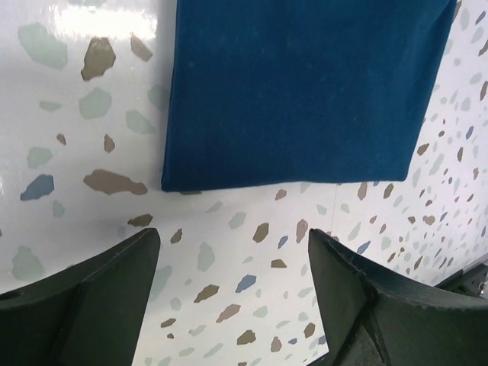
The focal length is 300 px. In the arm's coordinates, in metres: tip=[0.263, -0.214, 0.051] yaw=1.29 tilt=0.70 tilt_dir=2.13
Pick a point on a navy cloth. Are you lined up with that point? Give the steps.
Navy cloth: pixel (292, 91)
Going straight down, the gripper lands at: (200, 204)
Error right in the image ≈ 0.057 m
Error up in the image ≈ 0.066 m
Image right, in the arm's axes = (cos(yaw), sin(yaw)) = (cos(1.29), sin(1.29)) = (0.277, 0.961)
Image up, in the arm's axes = (-sin(yaw), cos(yaw)) = (-0.961, 0.277)
Move = error right * image right + error up * image up = 0.057 * (0.277, 0.961) + 0.066 * (-0.961, 0.277) = (-0.048, 0.073) m
New position = tip + move = (0.263, -0.214) + (-0.048, 0.073) = (0.215, -0.141) m
Distance to move = sqrt((-0.048)^2 + 0.073^2) = 0.087 m
Lined up (within 0.02 m)? 0.087 >= 0.02, so no
